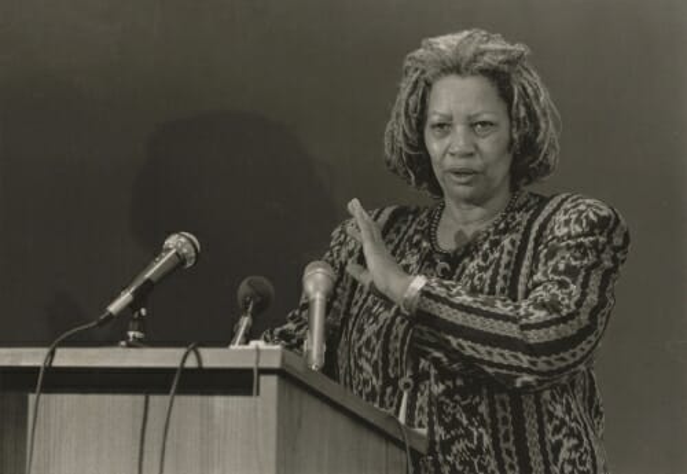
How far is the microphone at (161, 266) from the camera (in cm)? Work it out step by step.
Edge pixels: (183, 231), (102, 322)
Real span across the view ≈ 20.5 cm
Span in pixels = √((183 - 102)² + (322 - 231)²) = 122 px
Focal length ≈ 2470 px
Depth = focal length × real span / span in pixels = 2470 × 20.5 / 122 = 415.0 cm
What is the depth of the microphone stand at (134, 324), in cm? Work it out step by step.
Edge pixels: (143, 300), (128, 347)
Real span across the view ≈ 8.4 cm
Span in pixels = √((143 - 128)² + (347 - 300)²) = 49 px
Depth = focal length × real span / span in pixels = 2470 × 8.4 / 49 = 423.4 cm
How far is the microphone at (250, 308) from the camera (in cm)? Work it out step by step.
Edge pixels: (255, 275), (245, 344)
Real span across the view ≈ 12.1 cm
Span in pixels = √((255 - 245)² + (344 - 275)²) = 70 px
Depth = focal length × real span / span in pixels = 2470 × 12.1 / 70 = 427.0 cm
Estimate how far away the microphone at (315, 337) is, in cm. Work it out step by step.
Edge pixels: (318, 260), (318, 371)
Real span across the view ≈ 18.3 cm
Span in pixels = 371 - 260 = 111 px
Depth = focal length × real span / span in pixels = 2470 × 18.3 / 111 = 407.2 cm
